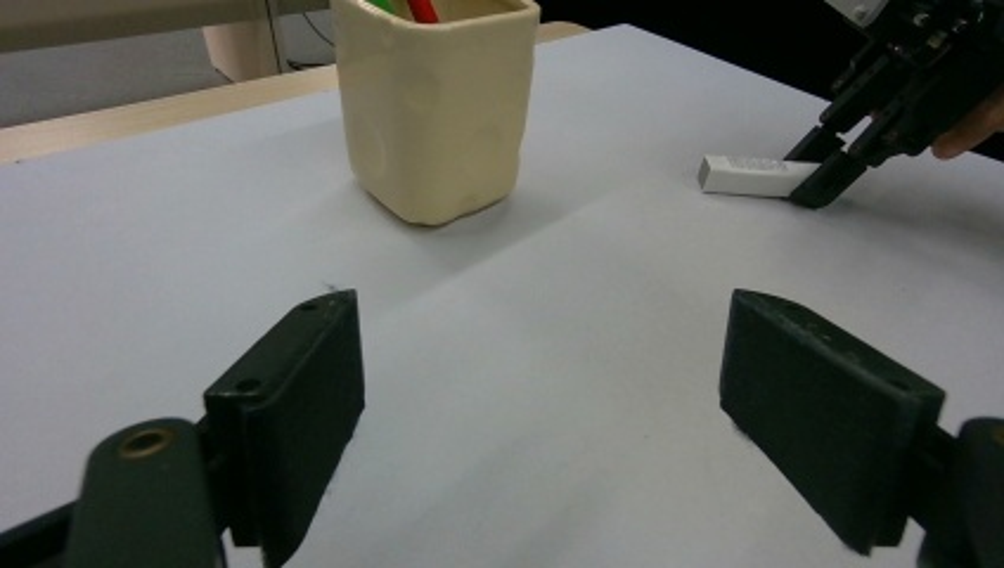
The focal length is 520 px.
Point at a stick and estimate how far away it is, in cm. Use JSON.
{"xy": [751, 176], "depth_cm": 34.0}
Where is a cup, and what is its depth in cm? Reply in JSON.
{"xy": [436, 107], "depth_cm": 23.5}
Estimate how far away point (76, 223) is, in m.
0.27
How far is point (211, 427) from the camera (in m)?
0.07
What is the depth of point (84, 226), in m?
0.27
